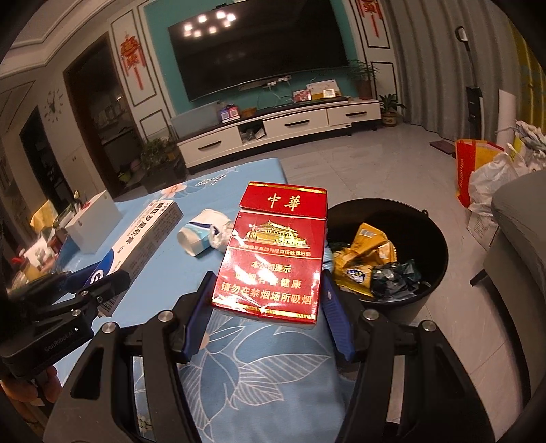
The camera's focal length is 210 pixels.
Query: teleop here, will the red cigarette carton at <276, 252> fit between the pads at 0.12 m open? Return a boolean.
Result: True
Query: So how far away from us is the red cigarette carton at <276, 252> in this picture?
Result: 11.5 cm.
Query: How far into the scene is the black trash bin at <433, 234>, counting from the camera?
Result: 25.5 cm.
